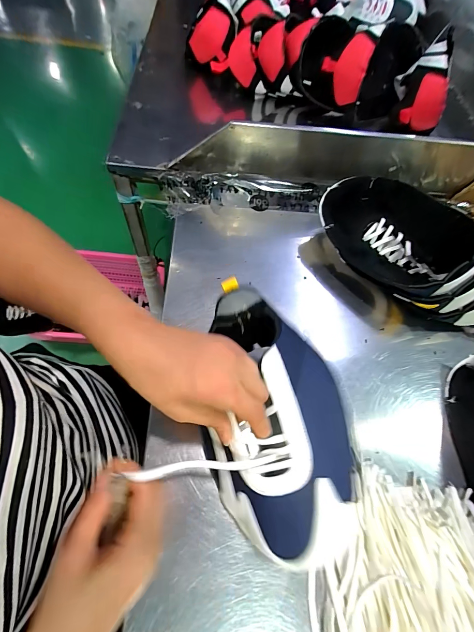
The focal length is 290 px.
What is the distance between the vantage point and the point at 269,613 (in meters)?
0.264

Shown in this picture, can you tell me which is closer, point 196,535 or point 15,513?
point 15,513

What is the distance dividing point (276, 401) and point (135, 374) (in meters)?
0.120

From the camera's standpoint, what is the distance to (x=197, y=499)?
30.7cm

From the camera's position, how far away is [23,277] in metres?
0.240

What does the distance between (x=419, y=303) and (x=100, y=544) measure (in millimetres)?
427

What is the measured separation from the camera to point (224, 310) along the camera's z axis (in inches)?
12.07

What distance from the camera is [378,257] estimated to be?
441mm

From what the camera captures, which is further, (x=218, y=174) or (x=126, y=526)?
(x=218, y=174)

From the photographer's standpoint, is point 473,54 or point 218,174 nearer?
point 218,174

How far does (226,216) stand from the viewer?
0.489 meters

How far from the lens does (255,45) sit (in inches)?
23.23

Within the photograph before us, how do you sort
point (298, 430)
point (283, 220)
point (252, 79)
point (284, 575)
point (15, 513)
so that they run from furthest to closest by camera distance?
point (252, 79) > point (283, 220) > point (284, 575) > point (298, 430) > point (15, 513)

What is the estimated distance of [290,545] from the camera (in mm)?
239

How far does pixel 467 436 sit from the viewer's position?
13.76 inches

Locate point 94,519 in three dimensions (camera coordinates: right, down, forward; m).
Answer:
(-0.104, 0.149, 0.215)

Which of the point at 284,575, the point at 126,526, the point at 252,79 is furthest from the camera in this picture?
the point at 252,79

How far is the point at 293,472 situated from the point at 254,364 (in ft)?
0.315

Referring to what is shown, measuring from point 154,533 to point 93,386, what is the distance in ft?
0.752

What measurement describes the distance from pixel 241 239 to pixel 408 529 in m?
0.404

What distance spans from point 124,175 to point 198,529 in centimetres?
54.7

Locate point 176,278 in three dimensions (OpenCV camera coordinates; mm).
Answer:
(-88, -55, 426)

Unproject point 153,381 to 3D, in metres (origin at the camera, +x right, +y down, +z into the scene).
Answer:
(-0.062, 0.049, 0.216)
